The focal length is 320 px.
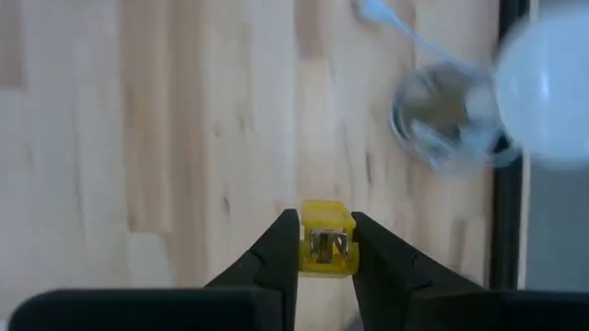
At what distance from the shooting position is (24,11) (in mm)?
310

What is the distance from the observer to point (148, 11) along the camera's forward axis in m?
0.32

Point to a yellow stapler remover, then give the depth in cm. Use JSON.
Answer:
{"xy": [325, 244], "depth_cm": 9.2}

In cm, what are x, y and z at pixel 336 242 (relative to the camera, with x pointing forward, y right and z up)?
(9.2, 1.2, -2.2)

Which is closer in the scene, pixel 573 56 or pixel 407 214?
pixel 573 56

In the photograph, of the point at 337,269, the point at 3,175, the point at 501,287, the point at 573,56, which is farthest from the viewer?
the point at 501,287

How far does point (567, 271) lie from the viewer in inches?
15.39

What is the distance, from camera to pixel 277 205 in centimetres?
34.4

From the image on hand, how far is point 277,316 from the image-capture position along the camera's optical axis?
2.07 inches

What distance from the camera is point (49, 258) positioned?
324mm

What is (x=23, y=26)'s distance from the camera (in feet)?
1.02

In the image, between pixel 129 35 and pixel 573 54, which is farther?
pixel 129 35

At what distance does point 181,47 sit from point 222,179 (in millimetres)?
140

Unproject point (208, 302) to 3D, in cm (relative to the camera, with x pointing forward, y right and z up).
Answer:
(3.5, -1.0, -1.5)

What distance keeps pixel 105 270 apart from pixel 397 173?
32.6 centimetres

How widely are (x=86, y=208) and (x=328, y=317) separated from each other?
0.922ft

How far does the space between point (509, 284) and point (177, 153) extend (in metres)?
0.39

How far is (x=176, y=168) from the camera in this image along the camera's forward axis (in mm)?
332
